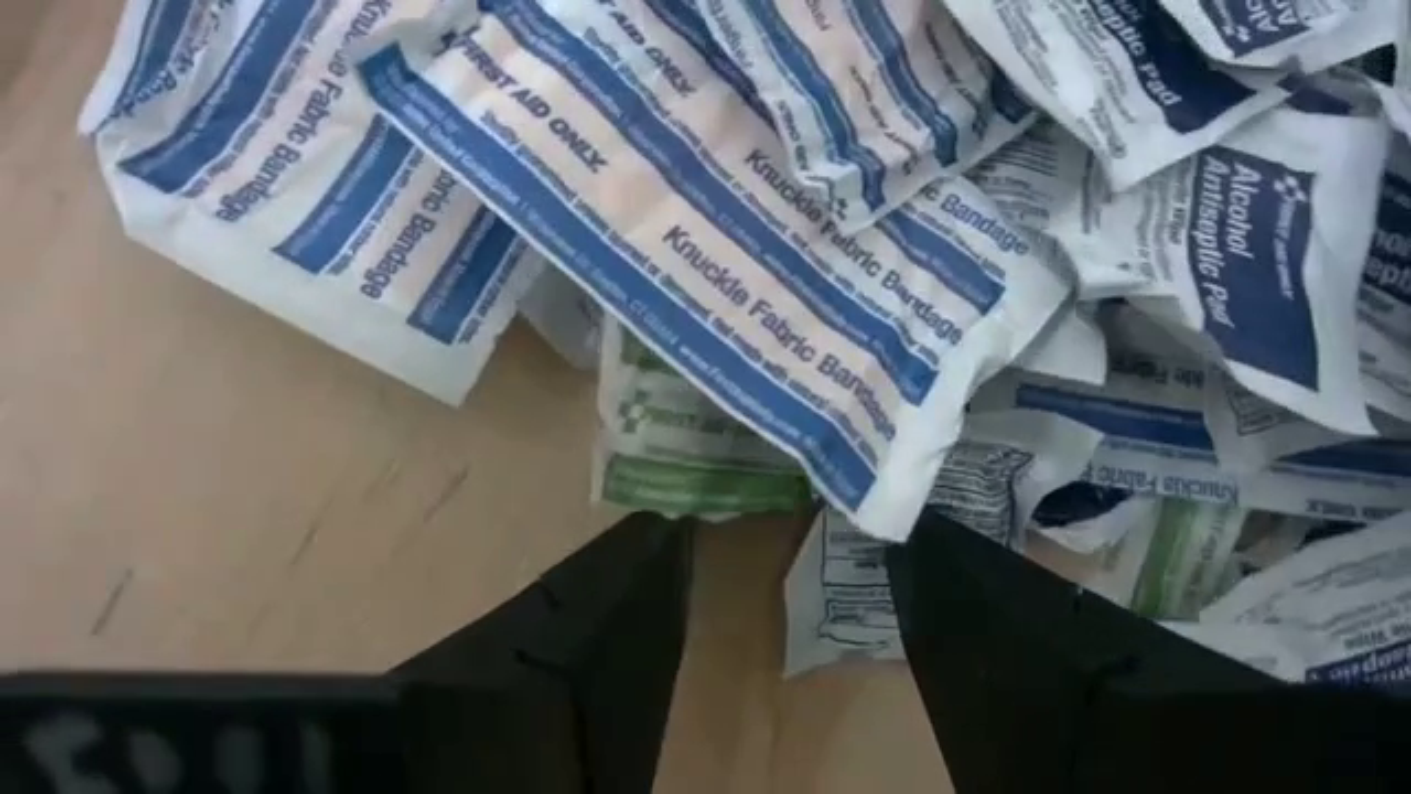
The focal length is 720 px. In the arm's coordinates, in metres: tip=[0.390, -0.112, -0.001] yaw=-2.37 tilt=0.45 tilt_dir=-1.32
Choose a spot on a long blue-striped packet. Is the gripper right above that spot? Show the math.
Long blue-striped packet: at (882, 497)
Going straight down, the gripper lands at: (777, 529)
Error right in the image: about 0.005 m
Error up in the image: about 0.006 m
Image right, in the arm's axes = (cos(yaw), sin(yaw)) = (cos(-2.37), sin(-2.37)) = (-0.717, -0.697)
Image up, in the arm's axes = (-sin(yaw), cos(yaw)) = (0.697, -0.717)
Move = error right * image right + error up * image up = 0.005 * (-0.717, -0.697) + 0.006 * (0.697, -0.717) = (0.001, -0.008) m
Target = tip + move = (0.390, -0.112) + (0.001, -0.008) = (0.391, -0.120) m
Distance to move = sqrt(0.001^2 + (-0.008)^2) = 0.008 m
Lined up (within 0.02 m)? 0.008 < 0.02, so yes
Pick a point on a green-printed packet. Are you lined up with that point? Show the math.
Green-printed packet: at (695, 481)
Going straight down, the gripper lands at: (777, 529)
Error right in the image: about -0.016 m
Error up in the image: about 0.008 m
Image right, in the arm's axes = (cos(yaw), sin(yaw)) = (cos(-2.37), sin(-2.37)) = (-0.717, -0.697)
Image up, in the arm's axes = (-sin(yaw), cos(yaw)) = (0.697, -0.717)
Move = error right * image right + error up * image up = -0.016 * (-0.717, -0.697) + 0.008 * (0.697, -0.717) = (0.017, 0.005) m
Target = tip + move = (0.390, -0.112) + (0.017, 0.005) = (0.407, -0.107) m
Distance to move = sqrt(0.017^2 + 0.005^2) = 0.018 m
Lined up (within 0.02 m)? 0.018 < 0.02, so yes
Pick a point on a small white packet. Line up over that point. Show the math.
Small white packet: at (849, 596)
Going straight down, the gripper lands at: (777, 529)
Error right in the image: about 0.009 m
Error up in the image: about -0.010 m
Image right, in the arm's axes = (cos(yaw), sin(yaw)) = (cos(-2.37), sin(-2.37)) = (-0.717, -0.697)
Image up, in the arm's axes = (-sin(yaw), cos(yaw)) = (0.697, -0.717)
Move = error right * image right + error up * image up = 0.009 * (-0.717, -0.697) + (-0.010) * (0.697, -0.717) = (-0.013, 0.001) m
Target = tip + move = (0.390, -0.112) + (-0.013, 0.001) = (0.377, -0.111) m
Distance to move = sqrt((-0.013)^2 + 0.001^2) = 0.013 m
Already lined up (within 0.02 m)? 0.013 < 0.02, so yes
